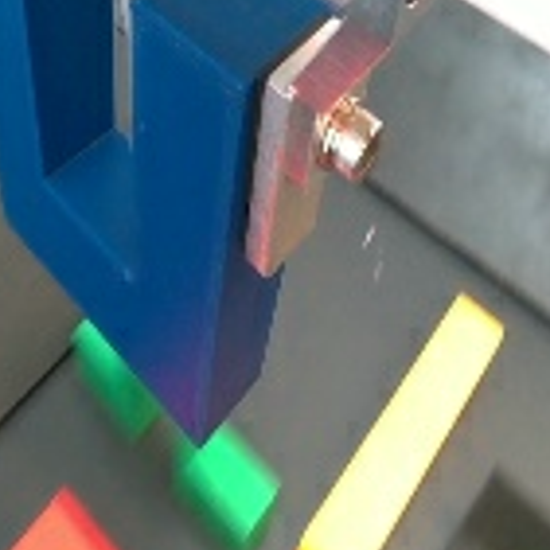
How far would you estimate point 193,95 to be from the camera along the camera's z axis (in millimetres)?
129

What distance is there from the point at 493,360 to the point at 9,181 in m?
0.408

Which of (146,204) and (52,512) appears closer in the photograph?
(146,204)

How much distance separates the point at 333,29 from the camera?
125 millimetres

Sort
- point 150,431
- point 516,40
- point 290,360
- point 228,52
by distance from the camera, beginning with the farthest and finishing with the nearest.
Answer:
point 516,40 → point 290,360 → point 150,431 → point 228,52

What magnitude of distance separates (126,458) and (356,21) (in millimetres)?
354

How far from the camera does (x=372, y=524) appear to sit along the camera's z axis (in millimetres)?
385

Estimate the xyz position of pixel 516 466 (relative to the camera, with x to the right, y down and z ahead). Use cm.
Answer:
(17.1, 10.3, 46.4)

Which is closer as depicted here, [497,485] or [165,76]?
[165,76]

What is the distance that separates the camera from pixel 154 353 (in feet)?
0.606

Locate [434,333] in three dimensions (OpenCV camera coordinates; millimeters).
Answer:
(126, 36, 514)

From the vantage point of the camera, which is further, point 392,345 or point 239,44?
point 392,345

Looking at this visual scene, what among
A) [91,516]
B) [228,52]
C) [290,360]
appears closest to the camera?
[228,52]

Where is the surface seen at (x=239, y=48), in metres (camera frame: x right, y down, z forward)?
(-0.007, -0.034, 0.124)

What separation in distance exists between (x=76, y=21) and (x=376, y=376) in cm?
36.0

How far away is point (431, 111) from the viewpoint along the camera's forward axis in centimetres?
56.5

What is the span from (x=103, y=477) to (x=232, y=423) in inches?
3.85

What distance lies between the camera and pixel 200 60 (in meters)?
0.123

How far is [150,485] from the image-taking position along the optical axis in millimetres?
414

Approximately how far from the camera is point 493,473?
0.417m

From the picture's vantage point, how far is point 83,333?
407mm

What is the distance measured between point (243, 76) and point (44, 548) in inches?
11.12

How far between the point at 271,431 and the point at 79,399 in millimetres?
142
